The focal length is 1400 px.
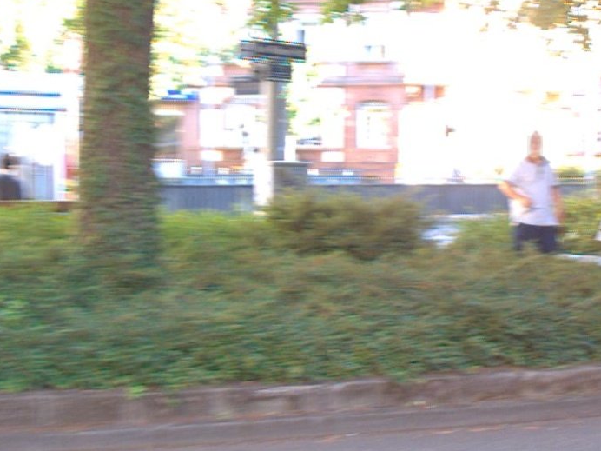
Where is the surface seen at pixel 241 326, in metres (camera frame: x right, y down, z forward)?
(-0.36, 0.59, 8.66)

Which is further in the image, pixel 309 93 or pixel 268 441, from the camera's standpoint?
pixel 309 93

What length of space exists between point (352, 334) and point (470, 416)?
906mm

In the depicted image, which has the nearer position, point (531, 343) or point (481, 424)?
point (481, 424)

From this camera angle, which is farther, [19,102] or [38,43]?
[38,43]

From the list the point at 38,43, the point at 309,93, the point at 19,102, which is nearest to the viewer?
the point at 19,102

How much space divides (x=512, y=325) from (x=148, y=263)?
287 centimetres

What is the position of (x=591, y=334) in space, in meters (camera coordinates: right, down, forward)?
(1.99, 0.71, 9.57)

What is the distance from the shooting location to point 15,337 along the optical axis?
8.39 metres

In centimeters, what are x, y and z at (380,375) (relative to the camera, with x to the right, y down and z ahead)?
(49, 88, 865)

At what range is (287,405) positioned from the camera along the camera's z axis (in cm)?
835

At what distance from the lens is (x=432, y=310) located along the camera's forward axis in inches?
378

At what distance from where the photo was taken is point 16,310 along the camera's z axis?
26.9 feet

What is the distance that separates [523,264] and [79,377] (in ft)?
14.2

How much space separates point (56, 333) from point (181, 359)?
29.3 inches

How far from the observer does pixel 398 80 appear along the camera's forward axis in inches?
2443

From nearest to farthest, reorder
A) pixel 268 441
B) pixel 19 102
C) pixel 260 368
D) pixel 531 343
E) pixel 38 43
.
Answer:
pixel 268 441, pixel 260 368, pixel 531 343, pixel 19 102, pixel 38 43

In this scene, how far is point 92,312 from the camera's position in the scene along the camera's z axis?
9.02 m

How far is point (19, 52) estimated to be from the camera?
49884 millimetres

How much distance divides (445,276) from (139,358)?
102 inches

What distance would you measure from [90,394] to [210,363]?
0.89 m

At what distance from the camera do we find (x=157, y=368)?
8360 millimetres

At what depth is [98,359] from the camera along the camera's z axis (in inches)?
329
